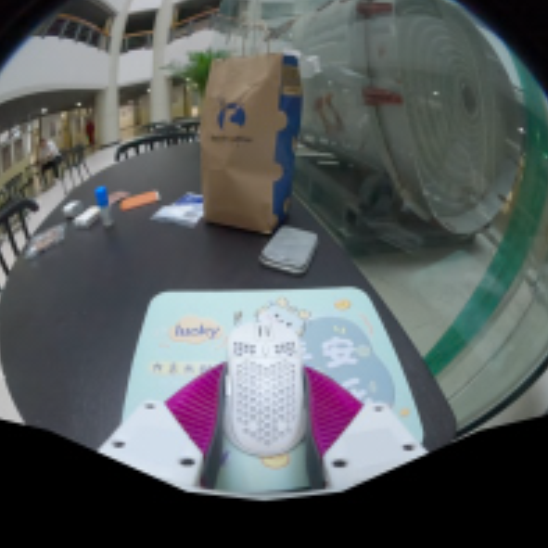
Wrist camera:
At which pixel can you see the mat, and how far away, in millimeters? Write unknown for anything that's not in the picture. (371,335), 244 millimetres
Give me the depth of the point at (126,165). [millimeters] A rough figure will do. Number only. 815
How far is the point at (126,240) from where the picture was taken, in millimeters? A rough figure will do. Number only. 362
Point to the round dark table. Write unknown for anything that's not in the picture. (79,282)
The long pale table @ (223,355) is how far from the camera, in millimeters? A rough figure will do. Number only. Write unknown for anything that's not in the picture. unknown
